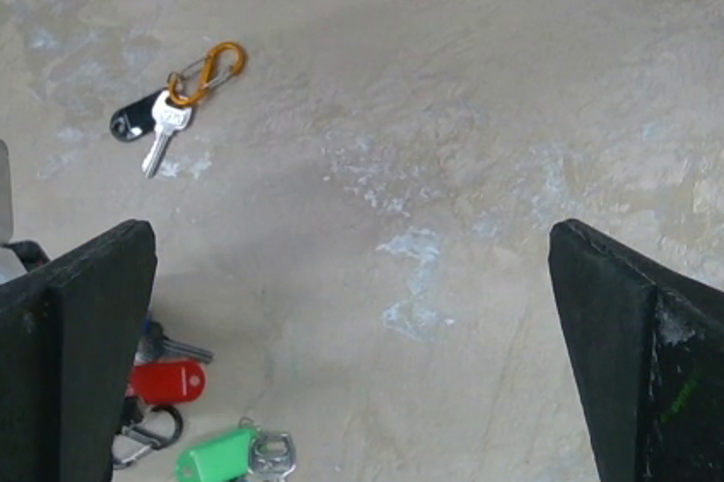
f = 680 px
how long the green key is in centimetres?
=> 4.4 cm
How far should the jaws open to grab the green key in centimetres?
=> 2.3 cm
